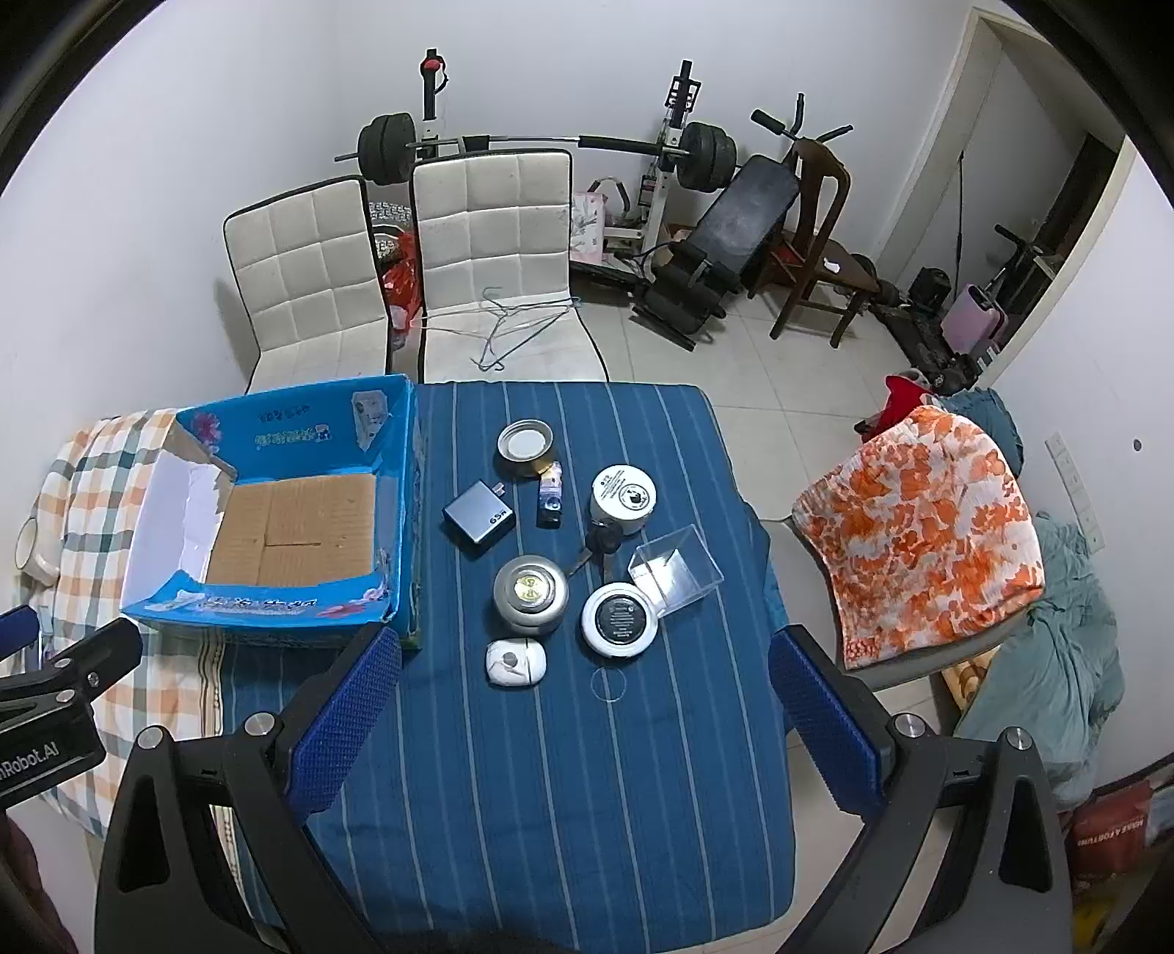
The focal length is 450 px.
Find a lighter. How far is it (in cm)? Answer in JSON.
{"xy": [551, 503], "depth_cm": 47.7}
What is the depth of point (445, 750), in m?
0.352
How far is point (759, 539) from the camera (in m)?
0.771
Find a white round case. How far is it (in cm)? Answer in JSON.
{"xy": [618, 618], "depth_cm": 40.9}
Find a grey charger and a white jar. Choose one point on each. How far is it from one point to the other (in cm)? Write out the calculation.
Grey charger: pixel (479, 519), depth ≈ 44.2 cm
White jar: pixel (622, 500), depth ≈ 46.0 cm
Gap across the image ≈ 14.4 cm
Depth gap = 46.0 − 44.2 = 1.8 cm
Distance = √(gap across the image² + depth gap²) = √(14.4² + 1.8²) = 14.5 cm
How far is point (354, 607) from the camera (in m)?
0.329
